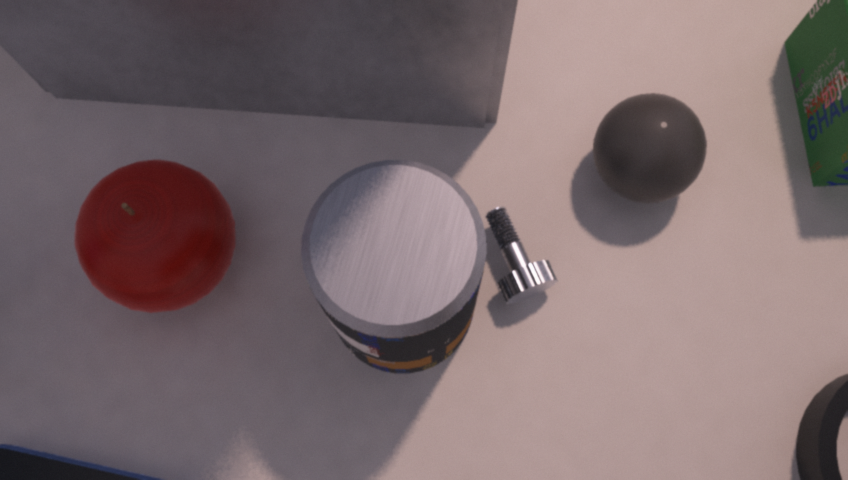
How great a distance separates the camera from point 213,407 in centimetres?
40.4

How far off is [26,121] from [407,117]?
0.711ft

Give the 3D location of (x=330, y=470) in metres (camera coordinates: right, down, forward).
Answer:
(-0.046, 0.114, 0.395)

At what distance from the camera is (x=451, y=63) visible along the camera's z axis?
15.11 inches

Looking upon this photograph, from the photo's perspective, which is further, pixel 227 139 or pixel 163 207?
pixel 227 139

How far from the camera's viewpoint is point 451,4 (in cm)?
33.7

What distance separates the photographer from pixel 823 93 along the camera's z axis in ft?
1.379

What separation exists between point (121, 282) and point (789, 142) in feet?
1.177

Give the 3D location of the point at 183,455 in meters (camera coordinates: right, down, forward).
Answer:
(-0.120, 0.107, 0.398)

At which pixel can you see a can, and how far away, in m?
(396, 263), 0.312 m

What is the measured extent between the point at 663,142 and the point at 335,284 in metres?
0.180

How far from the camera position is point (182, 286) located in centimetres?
37.3

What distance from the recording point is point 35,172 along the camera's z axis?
444mm

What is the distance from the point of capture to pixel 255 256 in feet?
1.404

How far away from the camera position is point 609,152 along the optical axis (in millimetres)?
399

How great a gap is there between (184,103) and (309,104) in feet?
0.240

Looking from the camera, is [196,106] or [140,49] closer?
[140,49]

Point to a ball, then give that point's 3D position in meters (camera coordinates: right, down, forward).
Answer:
[649,148], at (0.109, -0.044, 0.386)
